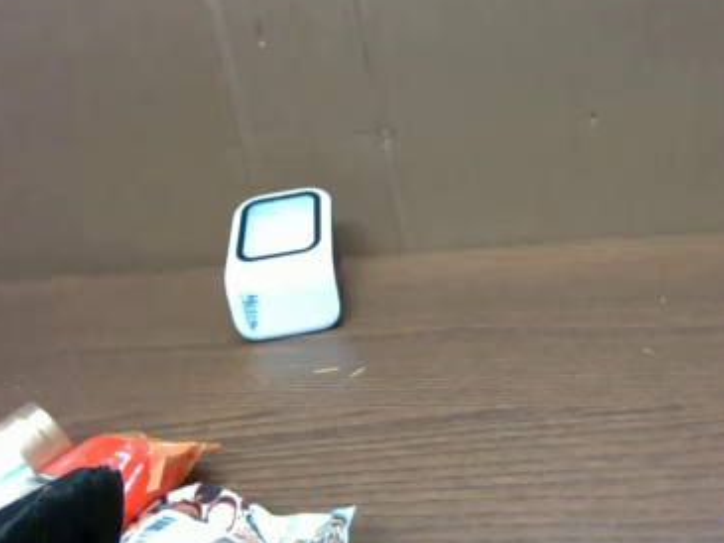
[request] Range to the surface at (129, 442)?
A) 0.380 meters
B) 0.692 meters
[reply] A)
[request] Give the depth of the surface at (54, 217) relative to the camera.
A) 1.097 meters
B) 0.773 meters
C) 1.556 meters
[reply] B)
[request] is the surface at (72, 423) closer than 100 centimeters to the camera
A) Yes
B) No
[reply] A)
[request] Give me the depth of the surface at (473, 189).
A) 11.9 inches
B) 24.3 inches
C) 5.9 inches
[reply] B)
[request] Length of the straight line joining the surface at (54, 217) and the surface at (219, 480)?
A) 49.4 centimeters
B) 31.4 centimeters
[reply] A)
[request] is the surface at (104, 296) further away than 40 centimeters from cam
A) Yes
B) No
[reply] A)
